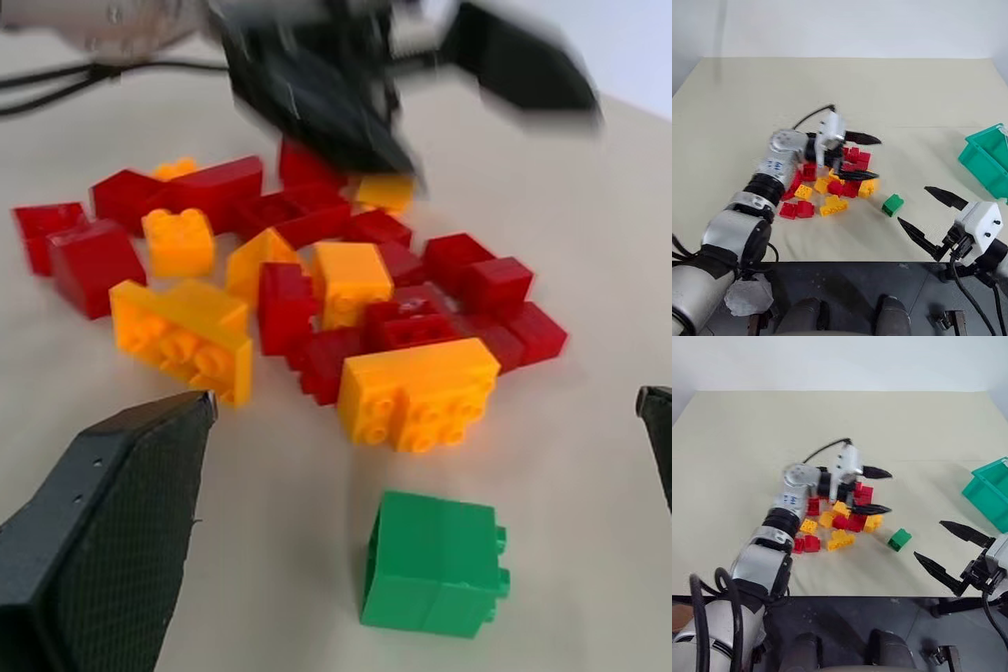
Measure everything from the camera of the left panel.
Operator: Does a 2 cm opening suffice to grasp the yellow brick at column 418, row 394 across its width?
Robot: nope
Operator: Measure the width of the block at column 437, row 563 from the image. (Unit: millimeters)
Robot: approx. 43 mm
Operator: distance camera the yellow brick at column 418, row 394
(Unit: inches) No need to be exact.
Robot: approx. 9 in
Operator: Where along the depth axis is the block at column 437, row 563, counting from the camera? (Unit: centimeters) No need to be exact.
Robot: approx. 18 cm
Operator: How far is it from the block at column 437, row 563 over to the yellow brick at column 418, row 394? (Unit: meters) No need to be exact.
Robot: approx. 0.07 m
